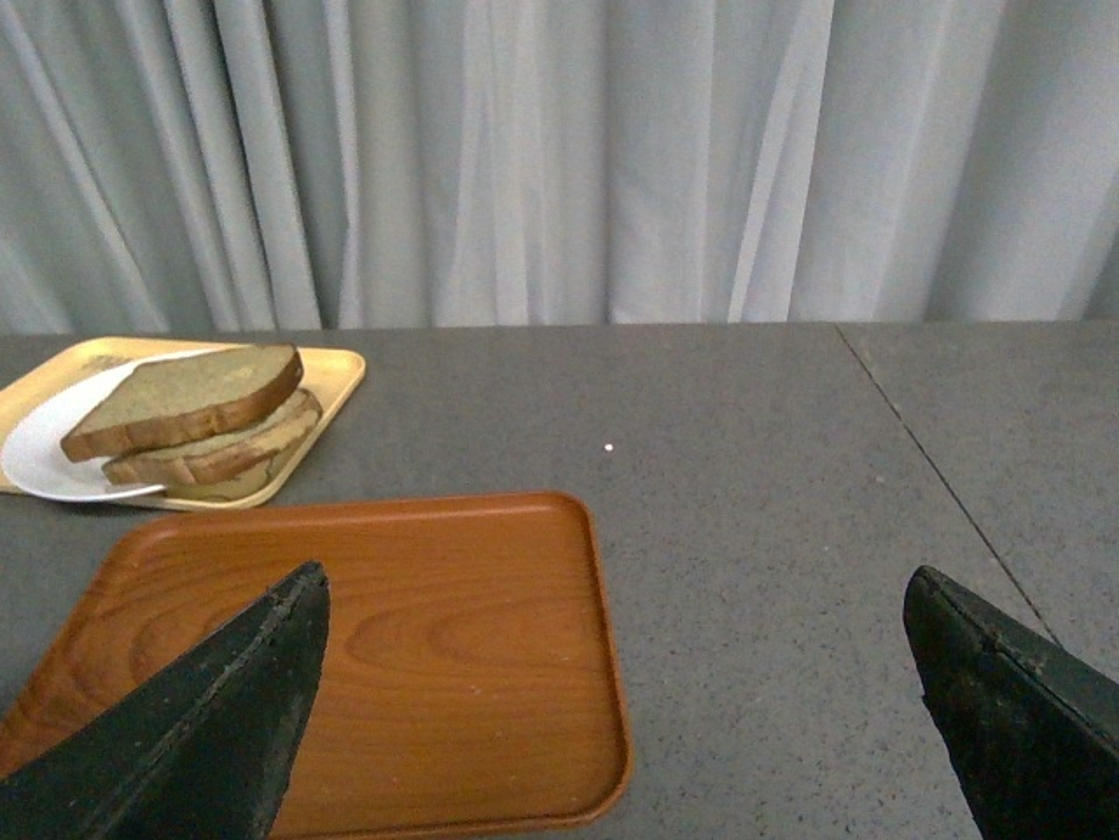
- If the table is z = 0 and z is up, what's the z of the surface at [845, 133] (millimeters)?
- 193 millimeters.
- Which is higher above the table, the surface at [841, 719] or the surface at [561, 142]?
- The surface at [561, 142].
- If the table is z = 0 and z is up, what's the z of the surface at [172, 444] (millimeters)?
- 47 millimeters.
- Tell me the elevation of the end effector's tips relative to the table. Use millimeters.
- 236 millimeters.
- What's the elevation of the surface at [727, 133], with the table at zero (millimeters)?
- 194 millimeters.
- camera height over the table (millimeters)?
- 310 millimeters.
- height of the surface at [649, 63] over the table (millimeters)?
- 248 millimeters.
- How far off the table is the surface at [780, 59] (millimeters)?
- 253 millimeters.
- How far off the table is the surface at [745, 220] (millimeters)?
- 118 millimeters.
